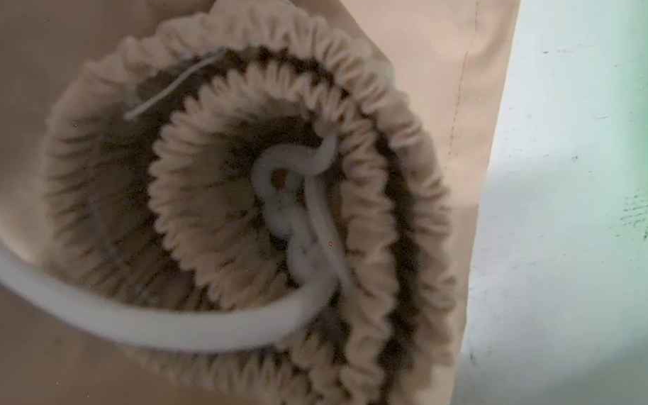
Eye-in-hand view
Q1. Not the pixel distance, the real one: how far is pixel 632,269 from pixel 472,253?
Options: 0.015 m | 0.031 m | 0.065 m | 0.137 m
A1. 0.137 m

Q2. Not the pixel distance, the real one: how far is pixel 466,397 from pixel 556,231?
Options: 0.101 m | 0.681 m | 0.361 m | 0.191 m
A2. 0.101 m

Q3. Not the pixel distance, the real one: how far is pixel 461,390 from pixel 577,385?
Options: 0.067 m | 0.094 m
A3. 0.094 m

Q4. Less than 0.19 m between the lens and pixel 472,253?
Options: No | Yes
A4. No

Q5. Along the viewing direction, how far away is pixel 556,231?
Options: 0.587 m | 0.280 m | 1.228 m | 0.134 m
A5. 0.280 m

Q6. Let me know the depth of pixel 466,397.
Options: 0.462 m | 0.279 m
A6. 0.279 m

Q7. Tell me the distance from the viewpoint to pixel 577,385.
Options: 0.316 m | 0.199 m | 0.126 m
A7. 0.316 m

Q8. How far away from the viewer does pixel 632,269 sit?
Options: 0.681 m | 1.472 m | 0.315 m
A8. 0.315 m

